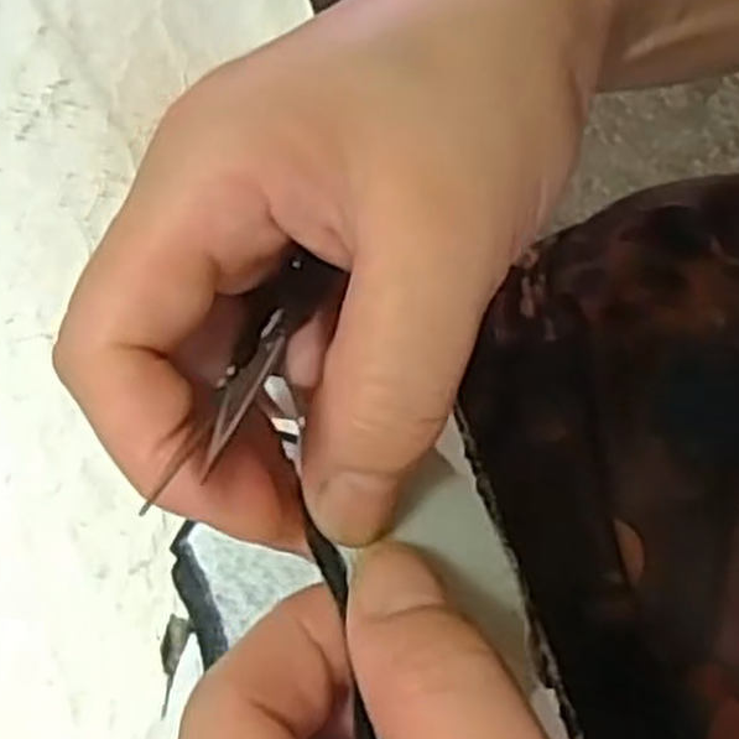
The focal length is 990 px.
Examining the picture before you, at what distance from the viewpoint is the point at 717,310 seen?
1.511ft

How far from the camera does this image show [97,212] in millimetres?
325

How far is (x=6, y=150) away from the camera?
12.82 inches

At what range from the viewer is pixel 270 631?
0.180m

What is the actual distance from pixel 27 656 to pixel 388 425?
0.536 ft

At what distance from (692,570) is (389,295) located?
319mm

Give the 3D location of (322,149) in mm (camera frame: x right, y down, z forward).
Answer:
(-8, -38, 169)

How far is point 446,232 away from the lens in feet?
0.558

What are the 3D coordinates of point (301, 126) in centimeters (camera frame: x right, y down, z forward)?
(-1.1, -4.2, 16.7)

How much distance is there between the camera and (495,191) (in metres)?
0.172

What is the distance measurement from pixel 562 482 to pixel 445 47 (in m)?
0.321

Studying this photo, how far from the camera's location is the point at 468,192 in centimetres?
17.0

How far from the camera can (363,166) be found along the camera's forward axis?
170 millimetres

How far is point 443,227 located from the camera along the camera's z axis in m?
0.170

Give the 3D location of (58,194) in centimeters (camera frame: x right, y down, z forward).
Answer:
(-10.6, -6.0, 32.4)
